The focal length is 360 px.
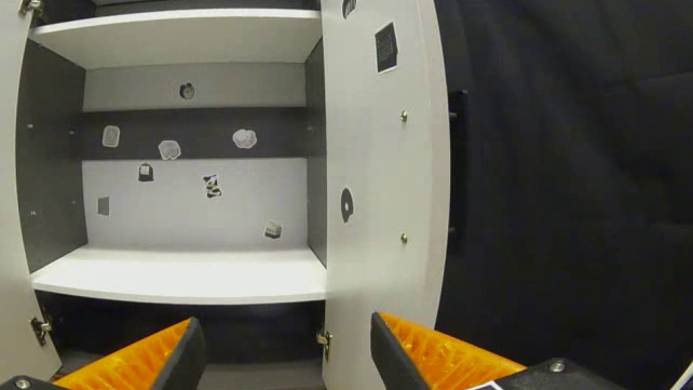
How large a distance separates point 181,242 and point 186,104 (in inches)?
13.34

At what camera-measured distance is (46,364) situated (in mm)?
326

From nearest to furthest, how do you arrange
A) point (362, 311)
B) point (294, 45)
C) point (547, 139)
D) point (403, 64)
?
point (403, 64) → point (362, 311) → point (294, 45) → point (547, 139)

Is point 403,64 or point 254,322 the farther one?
point 254,322

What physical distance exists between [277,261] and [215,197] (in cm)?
21.6

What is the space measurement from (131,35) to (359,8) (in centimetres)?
38.9

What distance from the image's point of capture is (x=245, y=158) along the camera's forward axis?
691 mm

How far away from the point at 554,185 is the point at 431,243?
83.9 centimetres

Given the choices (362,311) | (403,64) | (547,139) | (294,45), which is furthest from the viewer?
(547,139)

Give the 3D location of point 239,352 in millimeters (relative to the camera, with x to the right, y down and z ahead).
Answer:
(-184, 345, 566)

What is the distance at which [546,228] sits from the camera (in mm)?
882

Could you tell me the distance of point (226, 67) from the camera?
0.65 m

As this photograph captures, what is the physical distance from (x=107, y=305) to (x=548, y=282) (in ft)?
3.82

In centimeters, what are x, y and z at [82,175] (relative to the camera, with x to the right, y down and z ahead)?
(-56.1, -3.3, 57.8)

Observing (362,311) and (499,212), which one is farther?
(499,212)

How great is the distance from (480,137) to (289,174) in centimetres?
69.3

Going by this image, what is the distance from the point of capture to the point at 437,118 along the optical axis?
0.22 m

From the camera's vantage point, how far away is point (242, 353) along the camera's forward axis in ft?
1.85

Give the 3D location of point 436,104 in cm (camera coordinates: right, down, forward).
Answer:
(6.2, -6.5, 21.5)

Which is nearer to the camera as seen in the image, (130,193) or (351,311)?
(351,311)

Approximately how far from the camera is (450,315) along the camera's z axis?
1.09m

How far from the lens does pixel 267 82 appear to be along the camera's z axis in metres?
0.68

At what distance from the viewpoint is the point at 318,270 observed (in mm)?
564
